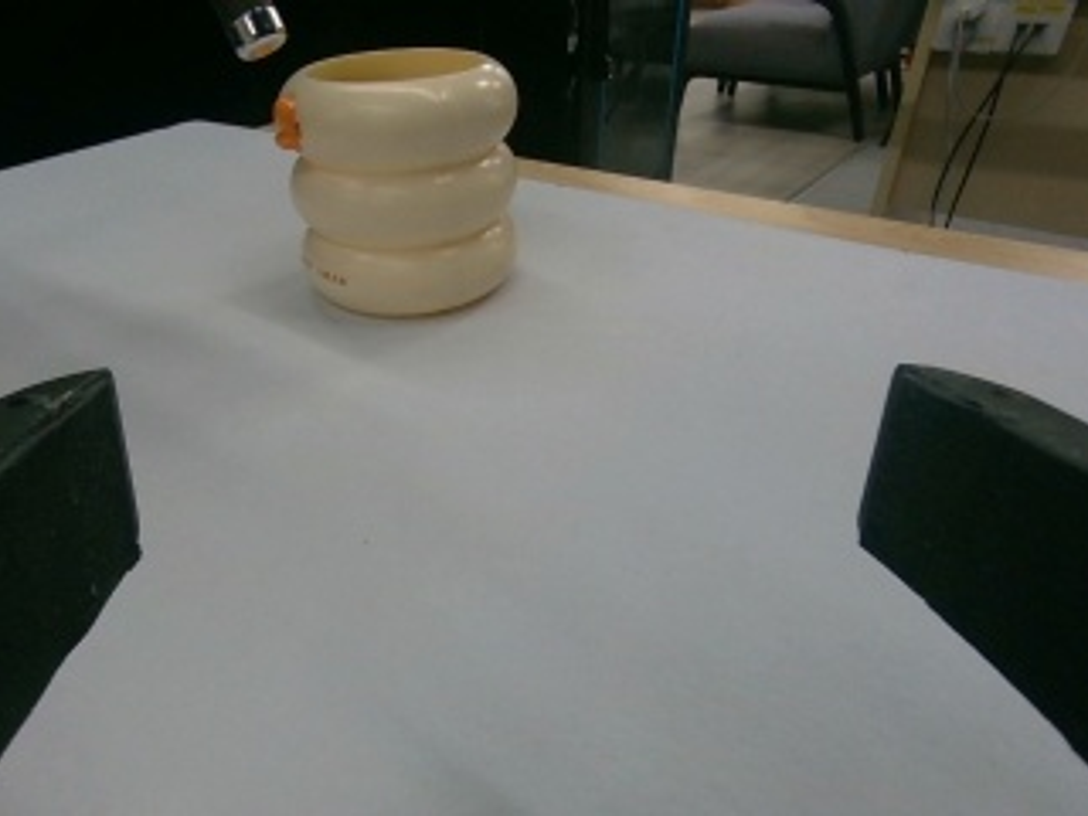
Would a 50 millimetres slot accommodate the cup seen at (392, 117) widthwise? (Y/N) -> N
